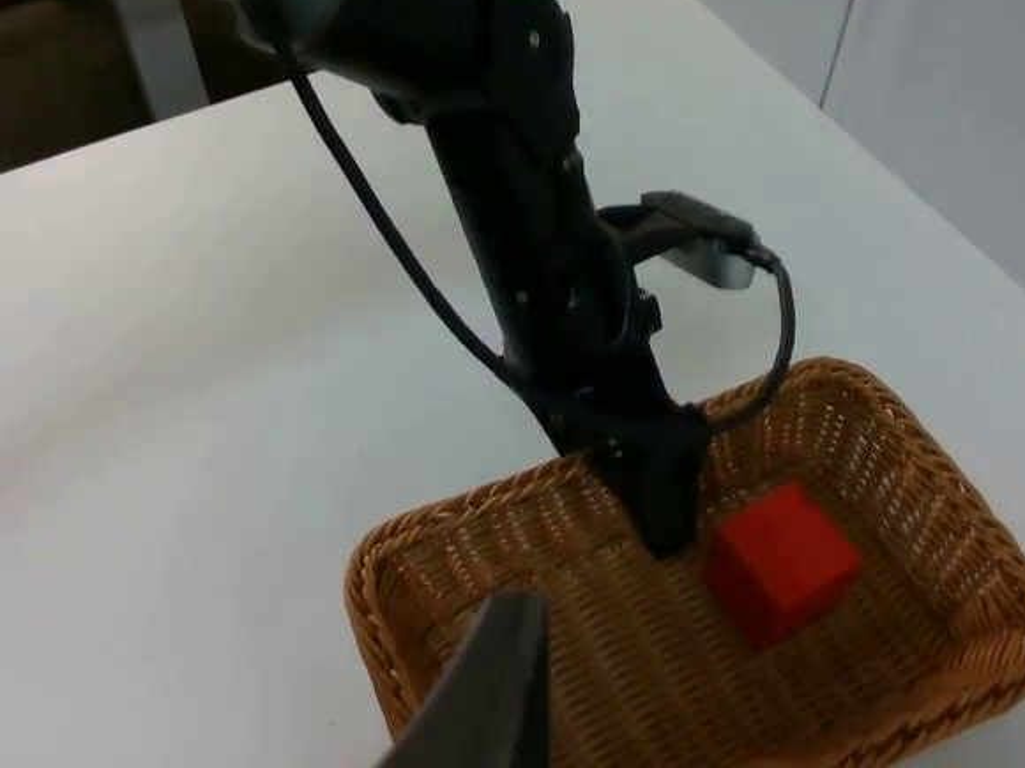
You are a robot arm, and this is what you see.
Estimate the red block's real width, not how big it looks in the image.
0.068 metres
